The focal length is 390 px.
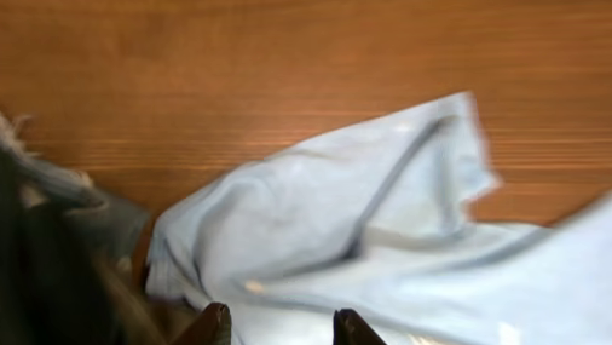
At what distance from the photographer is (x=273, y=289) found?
0.29 meters

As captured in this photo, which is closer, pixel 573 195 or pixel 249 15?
pixel 249 15

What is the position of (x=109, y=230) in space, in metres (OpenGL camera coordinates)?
(-0.130, -0.038, -0.252)

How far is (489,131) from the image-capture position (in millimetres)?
335

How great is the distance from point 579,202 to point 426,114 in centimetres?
15.3

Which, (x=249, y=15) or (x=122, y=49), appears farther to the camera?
(x=249, y=15)

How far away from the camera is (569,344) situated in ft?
1.06

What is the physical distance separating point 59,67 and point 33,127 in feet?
0.16

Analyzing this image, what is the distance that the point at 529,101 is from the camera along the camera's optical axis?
13.62 inches

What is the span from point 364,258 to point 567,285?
0.17 meters

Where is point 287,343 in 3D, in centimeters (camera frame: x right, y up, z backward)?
(-1.4, -12.5, -28.4)

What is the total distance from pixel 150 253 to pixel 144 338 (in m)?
0.09

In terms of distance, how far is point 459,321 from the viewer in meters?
0.31

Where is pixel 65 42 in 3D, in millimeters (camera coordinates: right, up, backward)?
(-178, 96, -283)

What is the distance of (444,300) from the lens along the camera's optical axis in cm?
31.0

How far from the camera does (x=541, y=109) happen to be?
0.35 meters

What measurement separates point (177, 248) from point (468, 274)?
0.745 feet

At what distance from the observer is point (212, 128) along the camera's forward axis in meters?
0.29

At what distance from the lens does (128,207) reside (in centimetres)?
26.6

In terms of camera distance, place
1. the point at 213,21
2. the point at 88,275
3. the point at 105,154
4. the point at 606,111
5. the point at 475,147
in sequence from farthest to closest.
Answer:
the point at 606,111 > the point at 475,147 > the point at 213,21 > the point at 105,154 > the point at 88,275

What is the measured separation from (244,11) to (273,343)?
10.02 inches

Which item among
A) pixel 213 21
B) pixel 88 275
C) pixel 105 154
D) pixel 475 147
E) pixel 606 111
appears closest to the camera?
pixel 88 275

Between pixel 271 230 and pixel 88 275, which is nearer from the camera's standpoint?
pixel 88 275
